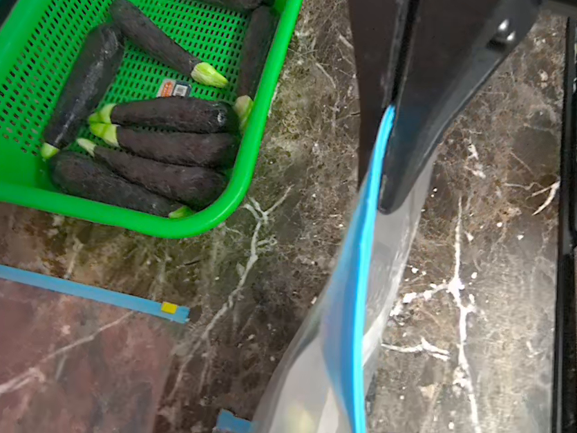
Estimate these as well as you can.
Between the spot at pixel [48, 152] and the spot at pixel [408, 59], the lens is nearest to the spot at pixel [408, 59].
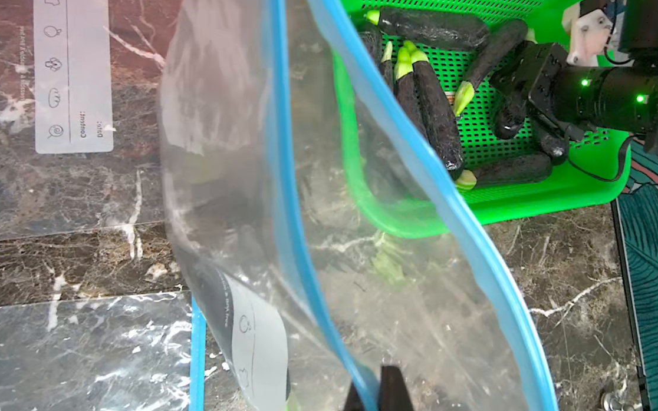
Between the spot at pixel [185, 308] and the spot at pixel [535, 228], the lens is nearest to the spot at pixel [185, 308].
